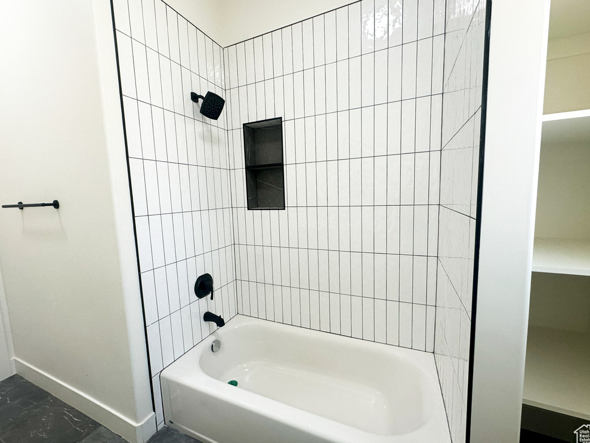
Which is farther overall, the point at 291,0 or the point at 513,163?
the point at 291,0

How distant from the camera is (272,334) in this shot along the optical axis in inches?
69.7

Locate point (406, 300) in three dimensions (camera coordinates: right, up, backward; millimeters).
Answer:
(636, -450, -1430)

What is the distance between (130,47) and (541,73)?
1494mm

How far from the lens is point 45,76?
1193 millimetres

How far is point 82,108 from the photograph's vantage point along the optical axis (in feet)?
3.62

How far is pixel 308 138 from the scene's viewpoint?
1.55 meters

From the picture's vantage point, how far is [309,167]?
5.13ft

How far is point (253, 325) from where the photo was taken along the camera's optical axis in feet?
5.95

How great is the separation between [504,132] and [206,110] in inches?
55.8

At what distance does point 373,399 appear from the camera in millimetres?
1441

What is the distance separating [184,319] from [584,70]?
7.00ft

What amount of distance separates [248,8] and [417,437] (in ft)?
7.87

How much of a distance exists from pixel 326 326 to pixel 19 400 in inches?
75.4

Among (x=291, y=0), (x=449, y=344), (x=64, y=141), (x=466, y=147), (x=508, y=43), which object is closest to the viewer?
(x=508, y=43)

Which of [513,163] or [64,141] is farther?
[64,141]

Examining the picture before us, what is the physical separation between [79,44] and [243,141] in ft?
2.95

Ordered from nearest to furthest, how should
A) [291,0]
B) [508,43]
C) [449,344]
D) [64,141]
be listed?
[508,43] → [449,344] → [64,141] → [291,0]

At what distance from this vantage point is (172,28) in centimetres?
136

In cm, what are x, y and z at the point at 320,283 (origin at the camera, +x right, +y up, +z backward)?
(16, -40, -163)

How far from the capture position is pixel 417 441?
2.94 feet

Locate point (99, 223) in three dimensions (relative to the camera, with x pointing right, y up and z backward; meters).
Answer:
(-0.89, -0.01, -1.15)
